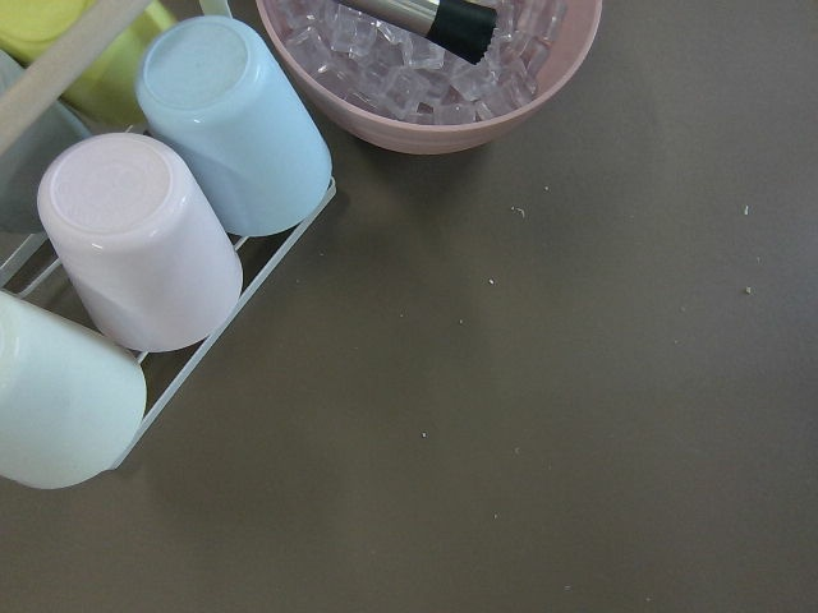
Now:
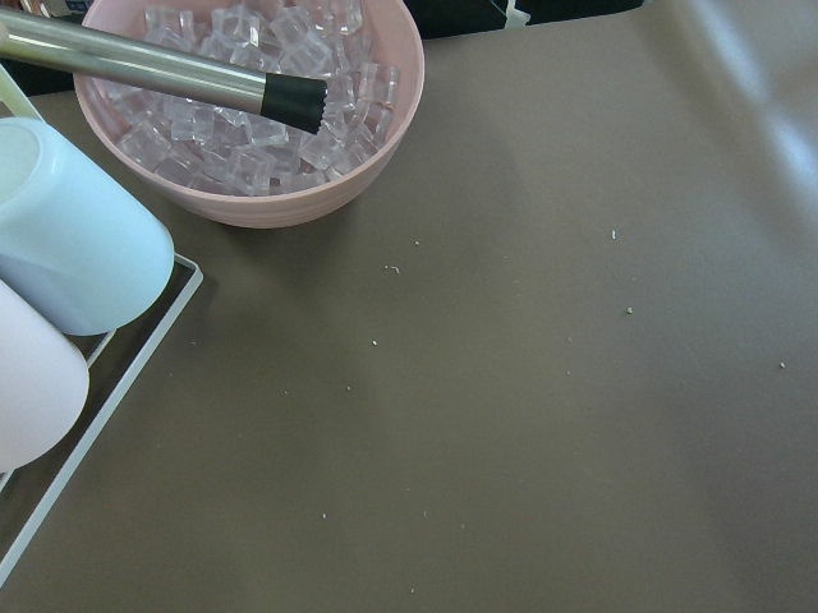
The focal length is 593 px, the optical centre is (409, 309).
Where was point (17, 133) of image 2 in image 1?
[224, 34]
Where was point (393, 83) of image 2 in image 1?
[555, 19]
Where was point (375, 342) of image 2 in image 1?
[491, 281]
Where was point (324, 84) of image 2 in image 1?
[494, 14]
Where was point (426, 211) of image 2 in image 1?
[559, 157]
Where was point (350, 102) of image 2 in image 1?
[509, 33]
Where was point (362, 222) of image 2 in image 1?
[494, 159]
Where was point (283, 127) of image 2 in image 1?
[441, 51]
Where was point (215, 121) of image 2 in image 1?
[376, 37]
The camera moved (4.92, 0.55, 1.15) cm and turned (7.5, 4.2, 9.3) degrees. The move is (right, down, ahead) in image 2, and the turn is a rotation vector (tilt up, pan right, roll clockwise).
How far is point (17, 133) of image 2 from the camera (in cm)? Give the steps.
Same point in image 1: (224, 34)
Lens distortion: small
With the camera's turn undone = (224, 34) rotated by (-7.5, -4.2, -9.3) degrees = (150, 153)
Disparity in x = 150 - 17 = 133 px
Pixels from centre = 150 - 409 = -259 px
Depth = (focal length * move right - pixels from centre * move ahead) / disparity = (593 * 4.92 - (-259) * 1.15) / 133 = (2917.56 - (-297.85)) / 133 = 3215.41 / 133 = 24.2 cm
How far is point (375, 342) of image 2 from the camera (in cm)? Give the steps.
Same point in image 1: (491, 281)
Lens distortion: small
With the camera's turn undone = (491, 281) rotated by (-7.5, -4.2, -9.3) degrees = (448, 349)
Disparity in x = 448 - 375 = 73 px
Pixels from centre = 448 - 409 = 39 px
Depth = (focal length * move right - pixels from centre * move ahead) / disparity = (593 * 4.92 - 39 * 1.15) / 73 = (2917.56 - 44.85) / 73 = 2872.71 / 73 = 39.4 cm
